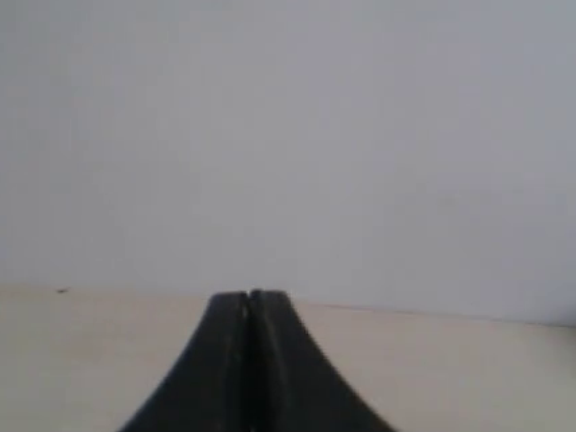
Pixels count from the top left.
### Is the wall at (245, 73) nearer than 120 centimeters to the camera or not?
Yes

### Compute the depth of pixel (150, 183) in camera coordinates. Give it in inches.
23.6 inches

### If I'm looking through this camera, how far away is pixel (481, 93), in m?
0.562 meters

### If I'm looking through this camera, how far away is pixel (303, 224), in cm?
61.3 centimeters

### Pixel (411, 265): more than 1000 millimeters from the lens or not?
No

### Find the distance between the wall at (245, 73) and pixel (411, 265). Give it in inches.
9.3 inches

